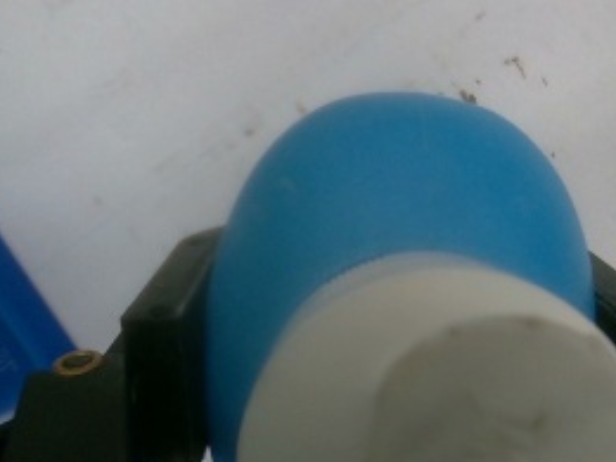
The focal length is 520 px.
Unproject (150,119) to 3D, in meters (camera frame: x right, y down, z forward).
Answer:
(-0.088, -0.062, 0.292)

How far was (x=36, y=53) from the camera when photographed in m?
0.292

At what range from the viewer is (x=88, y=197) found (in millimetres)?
295

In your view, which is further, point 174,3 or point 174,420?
point 174,3

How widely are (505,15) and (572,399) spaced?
0.929ft

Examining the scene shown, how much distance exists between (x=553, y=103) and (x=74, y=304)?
0.296 meters

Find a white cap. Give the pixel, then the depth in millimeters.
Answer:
[444,422], 54 millimeters

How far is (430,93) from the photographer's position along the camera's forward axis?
0.947ft

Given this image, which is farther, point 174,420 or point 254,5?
point 254,5

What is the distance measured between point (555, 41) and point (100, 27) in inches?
10.01

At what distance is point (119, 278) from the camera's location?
296mm

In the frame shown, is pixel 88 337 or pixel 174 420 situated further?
pixel 88 337

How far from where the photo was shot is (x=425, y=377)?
0.176 feet

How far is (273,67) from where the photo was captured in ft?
0.951

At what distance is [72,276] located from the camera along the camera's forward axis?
296mm

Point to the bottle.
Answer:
[389,209]

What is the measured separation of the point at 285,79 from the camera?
11.42 inches

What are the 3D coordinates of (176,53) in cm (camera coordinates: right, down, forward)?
(-7.3, -9.8, 29.1)

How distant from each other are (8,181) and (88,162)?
4.7 cm
